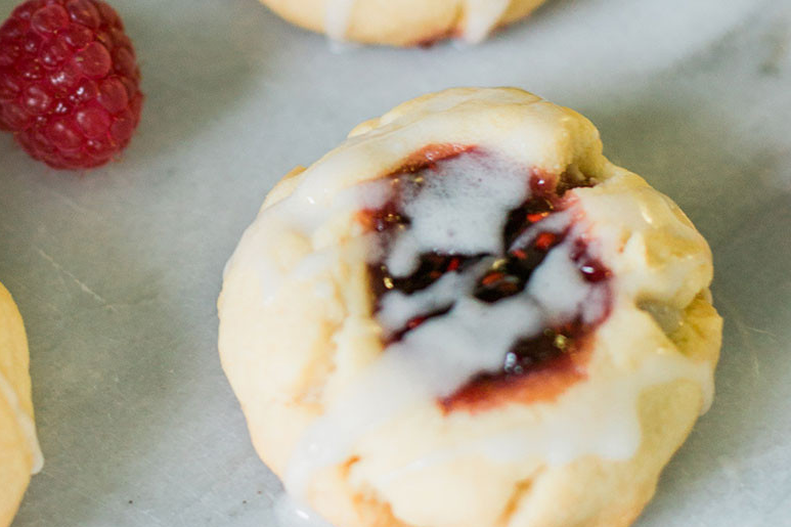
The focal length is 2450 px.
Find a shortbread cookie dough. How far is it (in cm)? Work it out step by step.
Pixel: (471, 332)
Edge pixels: (224, 276), (710, 387)
Apparent span = √((710 - 224)² + (387 - 276)²) = 499 px
Actual span ≈ 5.2 cm
Depth = focal length × actual span / apparent span = 2450 × 5.2 / 499 = 25.5 cm
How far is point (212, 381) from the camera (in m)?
0.272
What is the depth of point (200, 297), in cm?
27.8
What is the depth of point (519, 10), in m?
0.295
